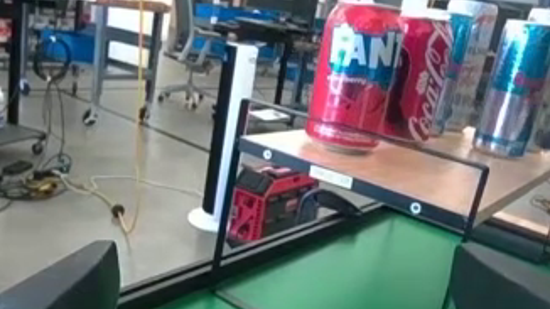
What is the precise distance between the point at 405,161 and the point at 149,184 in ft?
8.503

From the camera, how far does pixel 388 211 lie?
78.8cm

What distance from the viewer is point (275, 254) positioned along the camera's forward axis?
57.8 cm

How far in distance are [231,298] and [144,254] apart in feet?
5.726

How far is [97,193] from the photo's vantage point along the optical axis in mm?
2695

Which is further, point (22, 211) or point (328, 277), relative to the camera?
point (22, 211)

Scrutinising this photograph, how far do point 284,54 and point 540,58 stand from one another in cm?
300.2

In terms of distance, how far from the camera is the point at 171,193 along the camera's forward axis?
286.9 cm

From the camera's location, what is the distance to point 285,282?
1.762 ft

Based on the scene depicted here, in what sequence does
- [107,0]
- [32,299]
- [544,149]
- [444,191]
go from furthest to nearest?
[107,0], [544,149], [444,191], [32,299]

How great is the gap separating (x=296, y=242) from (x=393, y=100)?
18.6 centimetres

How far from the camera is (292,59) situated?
12.084 ft

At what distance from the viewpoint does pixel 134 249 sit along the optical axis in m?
2.172

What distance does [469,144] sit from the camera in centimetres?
61.1

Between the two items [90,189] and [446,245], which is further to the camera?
[90,189]

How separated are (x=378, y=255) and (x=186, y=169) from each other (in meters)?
2.723

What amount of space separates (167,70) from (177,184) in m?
2.150

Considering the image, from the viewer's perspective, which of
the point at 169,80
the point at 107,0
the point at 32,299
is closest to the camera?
the point at 32,299

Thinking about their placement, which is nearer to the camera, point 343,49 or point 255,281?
point 343,49

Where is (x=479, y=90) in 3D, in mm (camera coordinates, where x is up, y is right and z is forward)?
(78, 250, 691)

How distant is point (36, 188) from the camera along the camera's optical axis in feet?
8.438

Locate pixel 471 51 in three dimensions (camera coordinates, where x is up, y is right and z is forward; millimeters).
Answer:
(112, 213, 615)

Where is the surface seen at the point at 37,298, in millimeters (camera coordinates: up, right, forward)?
(-21, -34, 75)
